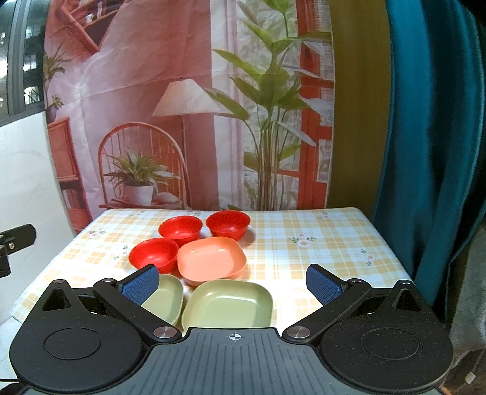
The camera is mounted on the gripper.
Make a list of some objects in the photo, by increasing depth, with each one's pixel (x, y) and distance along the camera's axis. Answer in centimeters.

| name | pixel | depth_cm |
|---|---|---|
| light green bowl | [222, 303] | 40.8 |
| light green bowl | [165, 303] | 41.3 |
| orange bowl | [200, 261] | 52.5 |
| red bowl | [161, 252] | 53.3 |
| red bowl | [183, 230] | 63.1 |
| red bowl | [233, 224] | 64.6 |

